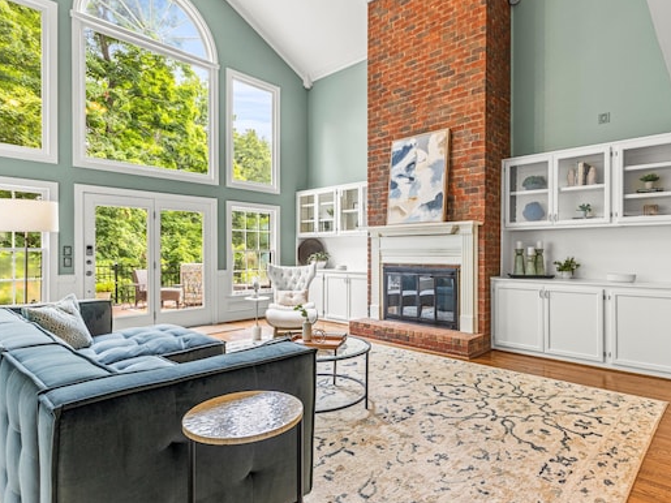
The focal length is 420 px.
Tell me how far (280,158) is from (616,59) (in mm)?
5103

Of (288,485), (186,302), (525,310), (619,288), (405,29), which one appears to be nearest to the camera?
(288,485)

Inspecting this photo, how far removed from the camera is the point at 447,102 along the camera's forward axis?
5.00 meters

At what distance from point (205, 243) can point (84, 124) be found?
2151mm

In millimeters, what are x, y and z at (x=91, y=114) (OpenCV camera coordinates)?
(-3064, -1744, 5596)

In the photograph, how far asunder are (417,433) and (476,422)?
0.43 meters

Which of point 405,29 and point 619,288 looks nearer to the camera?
point 619,288

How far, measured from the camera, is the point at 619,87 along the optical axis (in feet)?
13.9

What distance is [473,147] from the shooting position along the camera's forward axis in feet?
15.6

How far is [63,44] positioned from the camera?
523 centimetres

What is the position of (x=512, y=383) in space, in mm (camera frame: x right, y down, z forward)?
(1519, 1130, 3538)

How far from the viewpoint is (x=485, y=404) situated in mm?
3074

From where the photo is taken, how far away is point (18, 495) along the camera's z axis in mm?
1567

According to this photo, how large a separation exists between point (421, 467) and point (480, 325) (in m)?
2.76

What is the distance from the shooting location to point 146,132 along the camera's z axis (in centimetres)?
612

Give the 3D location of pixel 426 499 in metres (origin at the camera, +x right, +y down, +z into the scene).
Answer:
(0.43, 1.15, 1.95)

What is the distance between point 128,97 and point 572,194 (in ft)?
19.0

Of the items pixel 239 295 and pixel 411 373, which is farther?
pixel 239 295

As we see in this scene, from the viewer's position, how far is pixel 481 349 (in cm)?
462

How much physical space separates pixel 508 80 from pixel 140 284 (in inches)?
216

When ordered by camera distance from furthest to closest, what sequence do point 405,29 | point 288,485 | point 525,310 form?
point 405,29, point 525,310, point 288,485

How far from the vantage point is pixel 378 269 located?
5.71 m

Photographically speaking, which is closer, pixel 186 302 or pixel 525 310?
pixel 525 310
